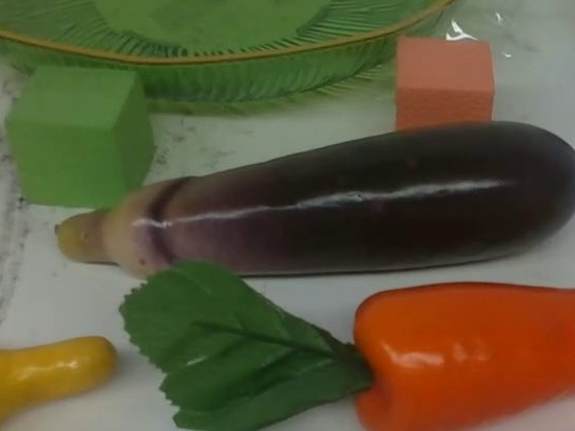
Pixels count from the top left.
Compute the depth difference, the spot at (312, 15) minus the spot at (401, 226). (in inches)

6.0 inches

How far does the spot at (233, 264) lie from the point of view of this shot? (in inches)

11.8 inches

What's the camera depth reading for the spot at (324, 135)? (in inches)

14.7 inches

Need depth of the spot at (526, 409) from the camera. (in inches)

9.8 inches

How far into the scene is the spot at (560, 386), counting from the camera? (in inches)

9.7 inches

Along the viewing direction, how far away is the spot at (101, 350)? (in inches)

10.6 inches

